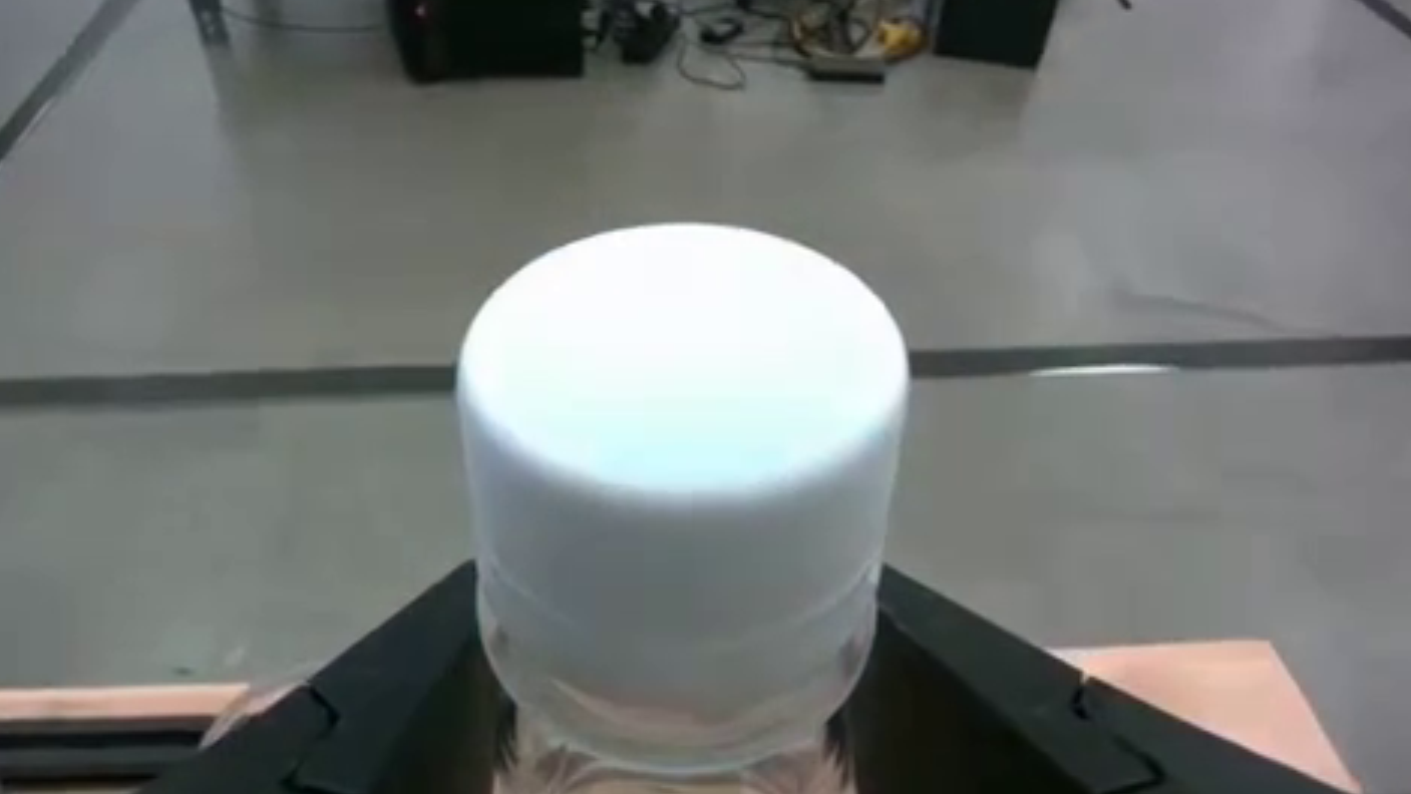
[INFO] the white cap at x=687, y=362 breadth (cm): 3
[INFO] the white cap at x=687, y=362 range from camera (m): 0.07
